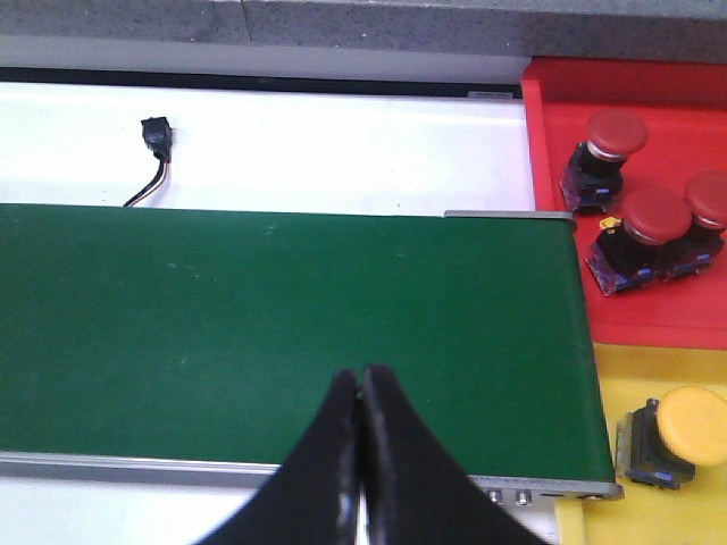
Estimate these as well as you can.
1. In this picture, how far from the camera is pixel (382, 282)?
approximately 317 millimetres
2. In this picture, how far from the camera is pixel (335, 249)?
approximately 328 millimetres
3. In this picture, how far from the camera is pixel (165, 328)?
approximately 305 millimetres
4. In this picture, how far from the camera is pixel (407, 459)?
approximately 78 millimetres
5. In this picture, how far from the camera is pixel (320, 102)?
approximately 485 millimetres
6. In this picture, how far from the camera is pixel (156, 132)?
approximately 452 millimetres
